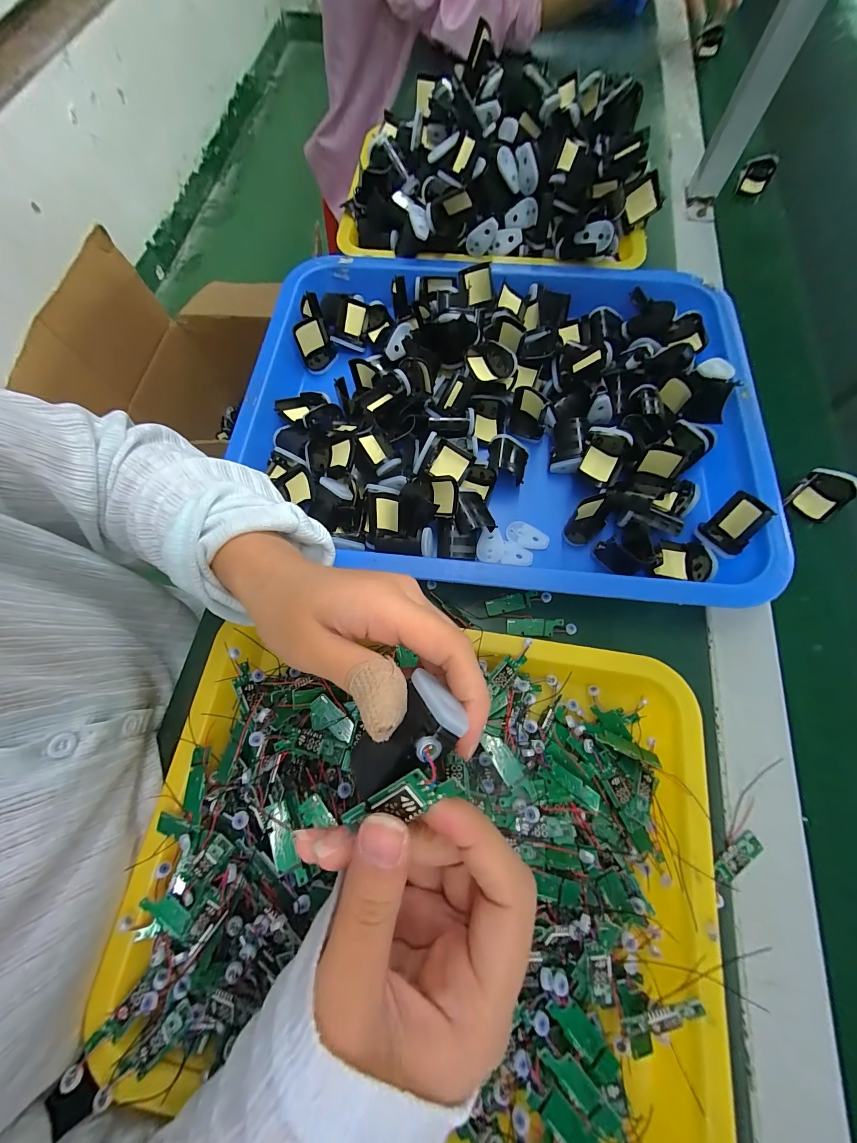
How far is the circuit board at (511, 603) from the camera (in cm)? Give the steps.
Edge pixels: (484, 604), (538, 596)
True size ≈ 4.4 cm
Size in the image = √((538 - 484)² + (604 - 596)²) = 55 px
Focal length ≈ 360 px
Distance = focal length · true size / size in the image = 360 · 4.4 / 55 = 28.8 cm
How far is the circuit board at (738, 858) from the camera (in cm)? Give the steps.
Edge pixels: (755, 836), (715, 878)
True size ≈ 3.7 cm
Size in the image = √((755 - 715)² + (878 - 836)²) = 58 px
Distance = focal length · true size / size in the image = 360 · 3.7 / 58 = 23.0 cm
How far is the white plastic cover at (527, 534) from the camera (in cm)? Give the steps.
Edge pixels: (507, 526), (547, 547)
True size ≈ 3.7 cm
Size in the image = √((547 - 507)² + (547 - 526)²) = 45 px
Distance = focal length · true size / size in the image = 360 · 3.7 / 45 = 29.6 cm
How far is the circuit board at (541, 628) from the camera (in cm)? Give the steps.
Edge pixels: (506, 627), (576, 629)
True size ≈ 5.5 cm
Size in the image = √((576 - 506)² + (629 - 627)²) = 70 px
Distance = focal length · true size / size in the image = 360 · 5.5 / 70 = 28.3 cm
